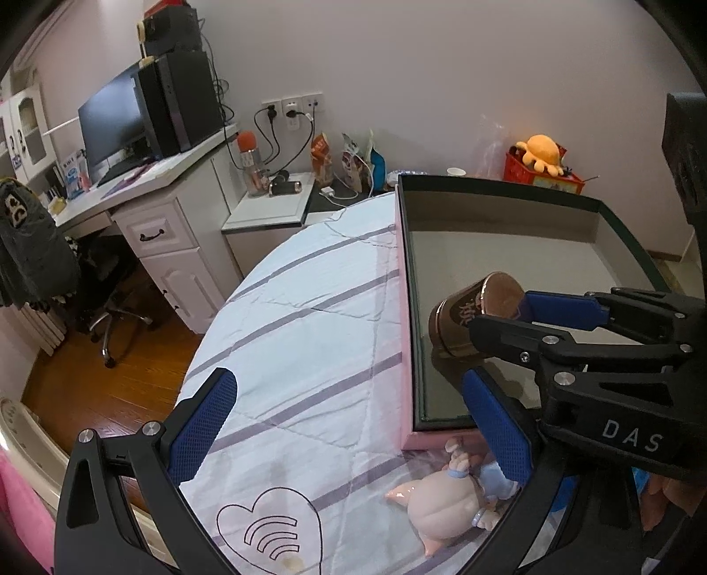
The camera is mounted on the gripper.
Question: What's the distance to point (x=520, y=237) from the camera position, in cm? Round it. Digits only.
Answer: 25

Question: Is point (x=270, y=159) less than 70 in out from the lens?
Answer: Yes

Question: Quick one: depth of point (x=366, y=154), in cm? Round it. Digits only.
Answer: 93

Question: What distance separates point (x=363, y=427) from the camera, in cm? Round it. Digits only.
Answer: 15

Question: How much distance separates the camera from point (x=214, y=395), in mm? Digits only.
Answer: 88

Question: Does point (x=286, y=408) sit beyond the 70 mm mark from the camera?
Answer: Yes

